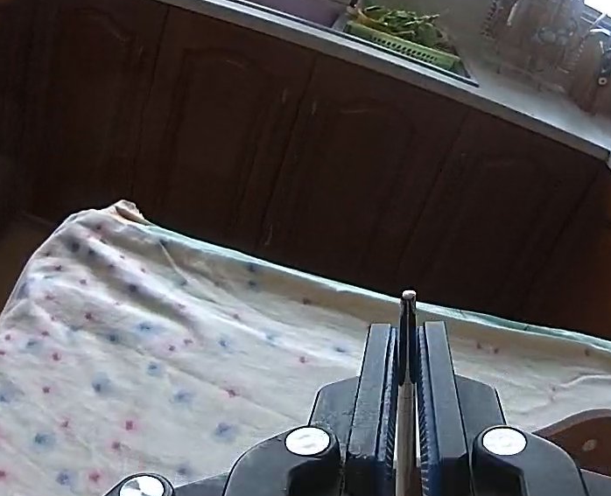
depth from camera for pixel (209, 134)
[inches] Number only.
48.4
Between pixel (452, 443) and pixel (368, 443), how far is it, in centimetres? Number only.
1.3
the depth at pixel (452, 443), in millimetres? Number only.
80
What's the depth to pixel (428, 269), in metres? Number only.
1.350
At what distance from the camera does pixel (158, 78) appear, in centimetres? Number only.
116.5
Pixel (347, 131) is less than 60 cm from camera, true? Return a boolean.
False
